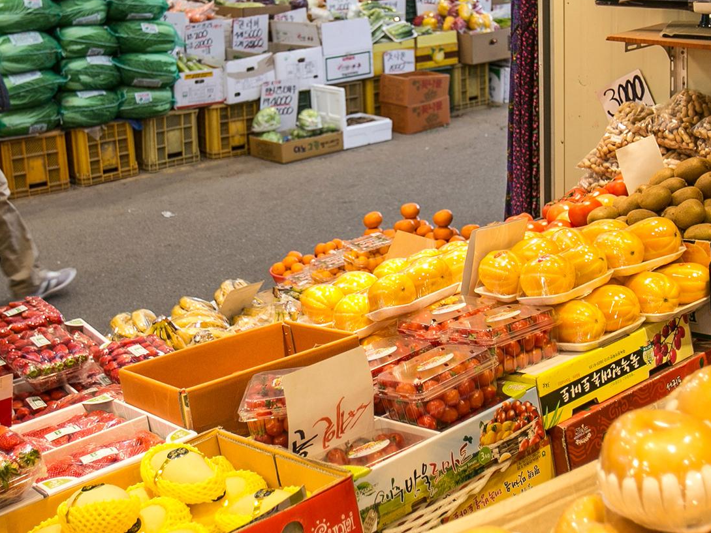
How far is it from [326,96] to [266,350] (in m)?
5.64

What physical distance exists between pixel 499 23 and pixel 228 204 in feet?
13.4

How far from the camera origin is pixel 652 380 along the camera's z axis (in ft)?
8.83

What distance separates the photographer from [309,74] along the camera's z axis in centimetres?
807

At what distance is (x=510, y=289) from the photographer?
267cm

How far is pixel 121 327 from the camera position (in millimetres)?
3223

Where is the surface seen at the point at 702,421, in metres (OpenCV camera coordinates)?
(0.46, 0.21, 1.41)

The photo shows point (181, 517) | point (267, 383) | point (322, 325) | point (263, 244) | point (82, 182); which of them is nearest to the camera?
point (181, 517)

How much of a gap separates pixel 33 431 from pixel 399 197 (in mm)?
4475

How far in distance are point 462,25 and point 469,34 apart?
17 centimetres

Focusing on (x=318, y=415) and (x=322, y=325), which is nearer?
(x=318, y=415)

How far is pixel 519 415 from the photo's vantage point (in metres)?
2.39

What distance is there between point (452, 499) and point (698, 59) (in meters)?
2.43

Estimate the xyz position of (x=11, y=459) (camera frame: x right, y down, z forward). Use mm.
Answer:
(-667, 374, 2027)

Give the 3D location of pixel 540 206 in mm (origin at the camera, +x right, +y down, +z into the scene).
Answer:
(867, -283, 4887)

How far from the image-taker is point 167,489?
6.23ft

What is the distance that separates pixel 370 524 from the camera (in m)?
2.09

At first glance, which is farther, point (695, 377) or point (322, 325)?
point (322, 325)

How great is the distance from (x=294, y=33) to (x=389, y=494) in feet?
22.3

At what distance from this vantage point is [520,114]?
4810 millimetres

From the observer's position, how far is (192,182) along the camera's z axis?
23.9 feet

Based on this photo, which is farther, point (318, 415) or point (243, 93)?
point (243, 93)

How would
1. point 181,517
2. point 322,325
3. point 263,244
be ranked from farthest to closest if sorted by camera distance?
point 263,244 → point 322,325 → point 181,517
